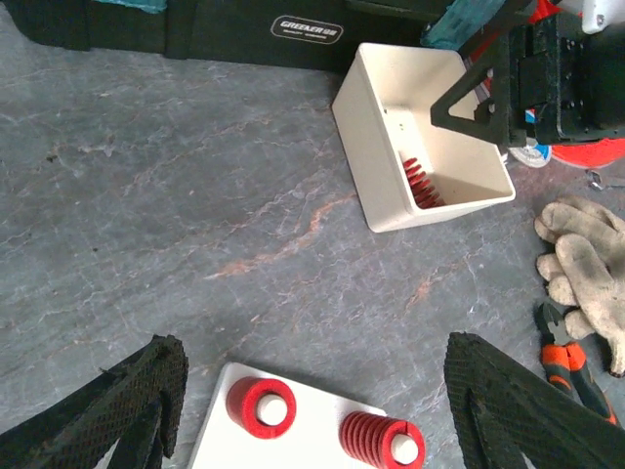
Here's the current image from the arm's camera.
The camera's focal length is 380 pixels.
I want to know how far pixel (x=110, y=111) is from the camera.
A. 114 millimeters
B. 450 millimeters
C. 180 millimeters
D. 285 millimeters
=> D
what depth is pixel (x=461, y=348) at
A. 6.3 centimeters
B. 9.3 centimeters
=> B
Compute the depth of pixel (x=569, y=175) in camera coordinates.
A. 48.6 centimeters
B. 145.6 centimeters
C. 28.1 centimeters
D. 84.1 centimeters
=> A
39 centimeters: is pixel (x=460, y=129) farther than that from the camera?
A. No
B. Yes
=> A
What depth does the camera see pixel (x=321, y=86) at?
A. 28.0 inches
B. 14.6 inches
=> B
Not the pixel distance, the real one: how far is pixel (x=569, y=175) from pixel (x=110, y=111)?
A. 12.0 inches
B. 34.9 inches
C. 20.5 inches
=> C
